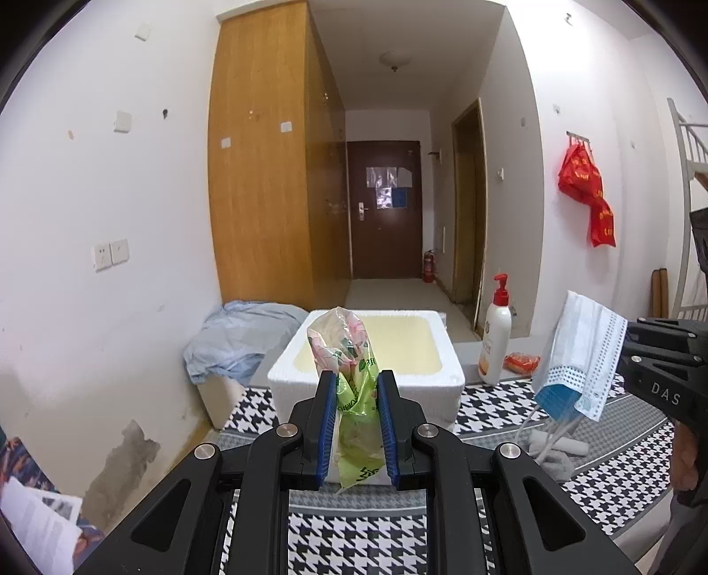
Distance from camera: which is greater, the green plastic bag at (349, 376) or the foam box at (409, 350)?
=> The foam box.
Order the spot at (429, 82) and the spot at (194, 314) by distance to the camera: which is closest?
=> The spot at (194, 314).
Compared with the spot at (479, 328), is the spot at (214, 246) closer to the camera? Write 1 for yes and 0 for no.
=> 1
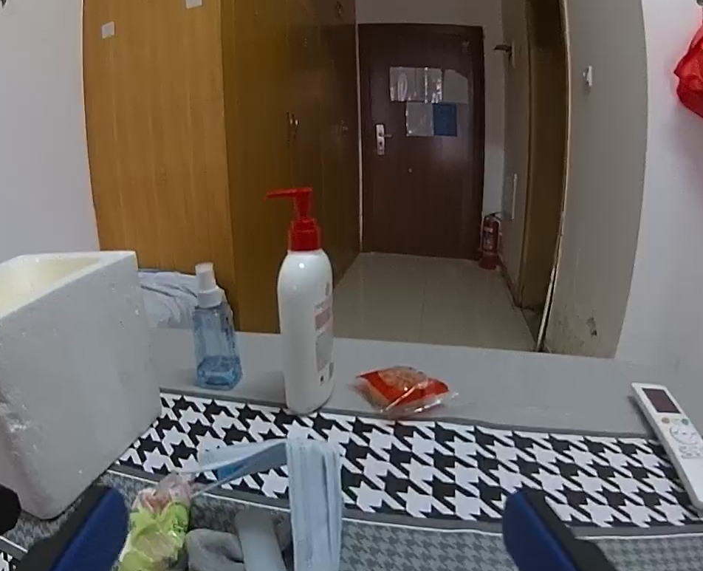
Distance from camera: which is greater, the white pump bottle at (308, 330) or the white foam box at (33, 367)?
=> The white pump bottle.
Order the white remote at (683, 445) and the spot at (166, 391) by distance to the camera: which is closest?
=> The white remote at (683, 445).
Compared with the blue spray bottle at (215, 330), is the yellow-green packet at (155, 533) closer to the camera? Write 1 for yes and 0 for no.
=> 1
